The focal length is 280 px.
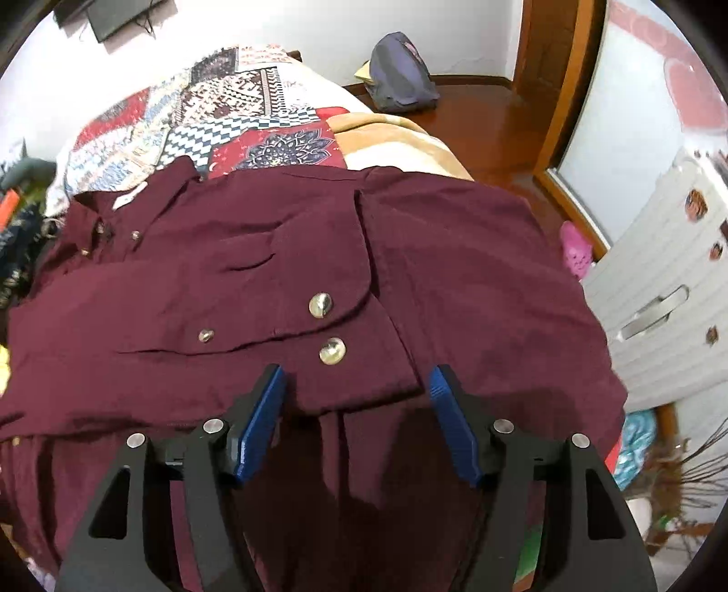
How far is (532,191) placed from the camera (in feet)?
2.81

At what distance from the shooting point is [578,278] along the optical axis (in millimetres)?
649

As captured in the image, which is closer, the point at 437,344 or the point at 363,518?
the point at 363,518

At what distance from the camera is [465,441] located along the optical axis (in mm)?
70

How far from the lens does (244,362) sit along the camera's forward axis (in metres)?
0.14

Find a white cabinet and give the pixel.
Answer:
(660, 310)

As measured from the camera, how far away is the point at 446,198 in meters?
0.18

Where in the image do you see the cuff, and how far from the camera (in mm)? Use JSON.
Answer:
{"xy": [346, 346], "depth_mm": 131}

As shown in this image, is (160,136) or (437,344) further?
(160,136)

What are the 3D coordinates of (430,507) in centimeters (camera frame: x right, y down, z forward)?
(3.2, 8.8, 9.3)

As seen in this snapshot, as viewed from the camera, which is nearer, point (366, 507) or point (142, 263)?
point (366, 507)

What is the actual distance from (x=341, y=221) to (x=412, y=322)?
0.07 metres

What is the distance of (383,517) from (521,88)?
2121mm

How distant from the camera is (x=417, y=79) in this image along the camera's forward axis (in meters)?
1.01

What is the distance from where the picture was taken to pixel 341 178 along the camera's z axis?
0.20 metres

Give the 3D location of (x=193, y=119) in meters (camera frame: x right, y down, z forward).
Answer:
(-0.313, -0.353, 0.393)

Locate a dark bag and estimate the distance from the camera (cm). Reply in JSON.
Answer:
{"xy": [401, 78], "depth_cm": 101.4}

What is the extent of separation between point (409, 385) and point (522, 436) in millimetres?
59

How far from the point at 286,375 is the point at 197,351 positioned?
0.06 m

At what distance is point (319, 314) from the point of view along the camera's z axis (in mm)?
140

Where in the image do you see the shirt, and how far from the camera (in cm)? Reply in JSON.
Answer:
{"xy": [455, 283], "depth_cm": 14.6}
